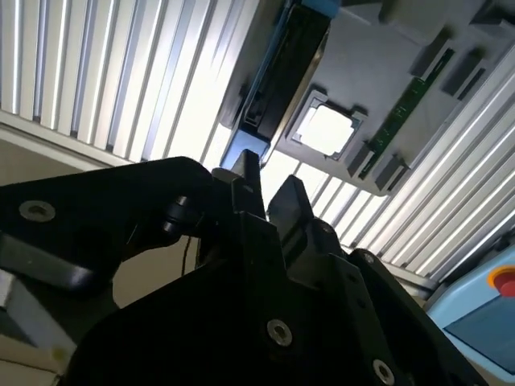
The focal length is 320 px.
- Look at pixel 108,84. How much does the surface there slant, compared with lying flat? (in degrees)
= 0
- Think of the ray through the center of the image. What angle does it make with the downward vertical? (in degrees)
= 31
